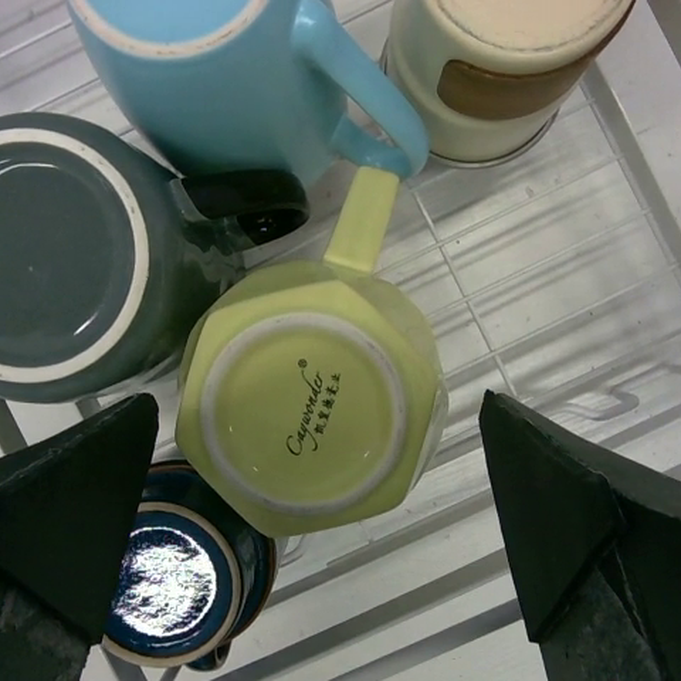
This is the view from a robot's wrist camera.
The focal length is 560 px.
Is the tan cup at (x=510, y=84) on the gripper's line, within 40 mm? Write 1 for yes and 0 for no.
0

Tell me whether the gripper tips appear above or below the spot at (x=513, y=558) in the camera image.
above

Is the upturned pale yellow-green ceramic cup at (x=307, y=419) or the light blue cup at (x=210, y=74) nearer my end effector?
upturned pale yellow-green ceramic cup

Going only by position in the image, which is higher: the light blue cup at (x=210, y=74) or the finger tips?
the light blue cup at (x=210, y=74)

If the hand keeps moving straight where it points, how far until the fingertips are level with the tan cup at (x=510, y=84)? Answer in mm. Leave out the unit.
83

